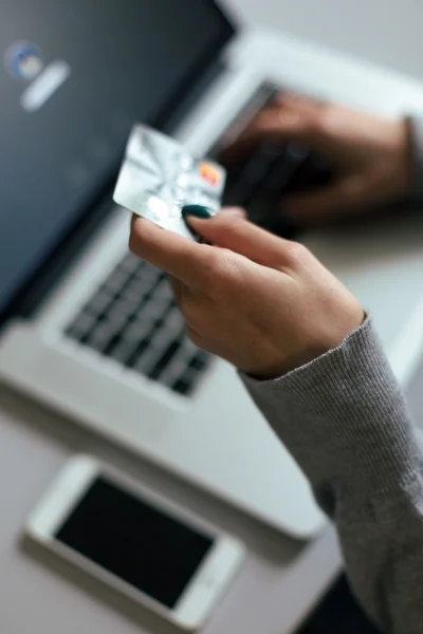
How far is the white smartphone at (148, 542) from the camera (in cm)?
49.4
